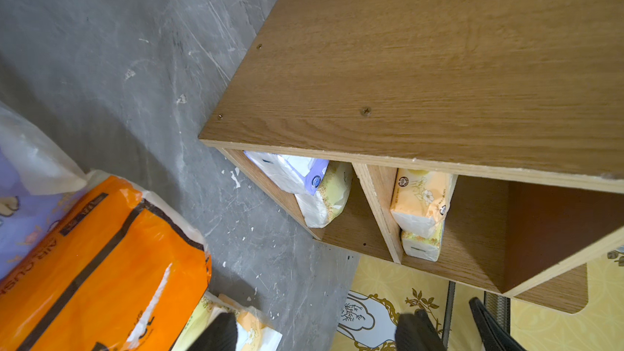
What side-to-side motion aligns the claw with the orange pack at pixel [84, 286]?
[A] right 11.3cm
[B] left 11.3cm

B

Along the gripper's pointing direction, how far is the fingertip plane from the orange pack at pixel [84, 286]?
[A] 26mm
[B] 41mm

A

